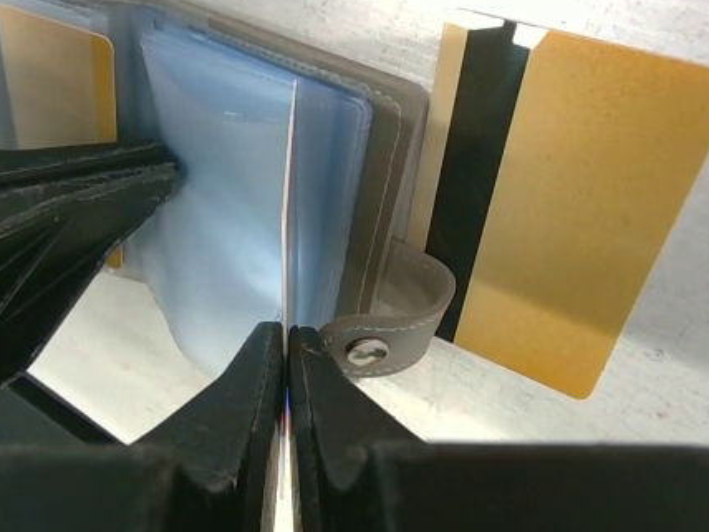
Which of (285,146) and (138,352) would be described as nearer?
(285,146)

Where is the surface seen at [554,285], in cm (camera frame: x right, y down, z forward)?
(4.5, 0.4, 15.3)

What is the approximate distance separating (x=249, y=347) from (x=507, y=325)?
2.80 inches

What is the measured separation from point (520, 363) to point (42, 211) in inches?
4.95

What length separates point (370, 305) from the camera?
0.180 meters

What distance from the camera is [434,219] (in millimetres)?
159

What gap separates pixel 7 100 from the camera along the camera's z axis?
178 millimetres

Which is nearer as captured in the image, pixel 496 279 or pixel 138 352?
pixel 496 279

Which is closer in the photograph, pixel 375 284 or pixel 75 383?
pixel 375 284

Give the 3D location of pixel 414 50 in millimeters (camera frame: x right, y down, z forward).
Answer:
(13, -46, 139)

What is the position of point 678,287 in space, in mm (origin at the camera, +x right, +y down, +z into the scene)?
(66, 4, 140)

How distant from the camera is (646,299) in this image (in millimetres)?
144

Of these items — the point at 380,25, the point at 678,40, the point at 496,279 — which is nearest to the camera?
the point at 678,40

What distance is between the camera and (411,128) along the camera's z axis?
5.70 inches

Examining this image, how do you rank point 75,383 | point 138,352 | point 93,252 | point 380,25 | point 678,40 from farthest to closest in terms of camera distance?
point 75,383 → point 138,352 → point 93,252 → point 380,25 → point 678,40

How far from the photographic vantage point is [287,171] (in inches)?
6.17

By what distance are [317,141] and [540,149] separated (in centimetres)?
4.9

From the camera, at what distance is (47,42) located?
0.538ft

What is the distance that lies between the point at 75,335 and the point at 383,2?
22.2 centimetres

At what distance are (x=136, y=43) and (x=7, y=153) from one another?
43 mm

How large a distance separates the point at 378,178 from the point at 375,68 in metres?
0.025

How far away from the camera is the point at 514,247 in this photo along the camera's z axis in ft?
0.501

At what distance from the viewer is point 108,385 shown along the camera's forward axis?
0.300 meters
